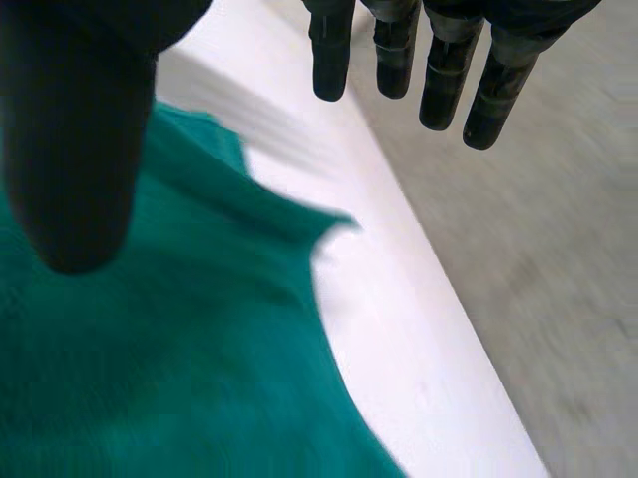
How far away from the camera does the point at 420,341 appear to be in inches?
17.37

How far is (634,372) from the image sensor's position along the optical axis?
1.550 ft

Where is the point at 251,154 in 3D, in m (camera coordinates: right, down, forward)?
(-0.064, -0.081, 0.393)

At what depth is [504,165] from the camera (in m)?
0.607

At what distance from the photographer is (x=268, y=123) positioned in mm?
454

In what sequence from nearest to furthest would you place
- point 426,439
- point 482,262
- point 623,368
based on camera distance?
1. point 426,439
2. point 623,368
3. point 482,262

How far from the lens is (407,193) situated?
70.1 centimetres

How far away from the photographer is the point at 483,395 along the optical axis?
488 millimetres

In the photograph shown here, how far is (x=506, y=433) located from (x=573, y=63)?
525mm

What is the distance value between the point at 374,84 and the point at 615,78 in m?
0.398

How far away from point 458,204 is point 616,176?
0.211m

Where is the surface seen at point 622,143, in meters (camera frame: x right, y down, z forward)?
(0.408, -0.122, 0.516)

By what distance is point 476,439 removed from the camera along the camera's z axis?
16.15 inches

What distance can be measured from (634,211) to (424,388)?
1.209ft

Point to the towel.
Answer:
[150,378]

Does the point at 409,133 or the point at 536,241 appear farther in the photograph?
the point at 409,133

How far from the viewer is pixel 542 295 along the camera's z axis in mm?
546

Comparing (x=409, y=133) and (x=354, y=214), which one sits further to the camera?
(x=409, y=133)
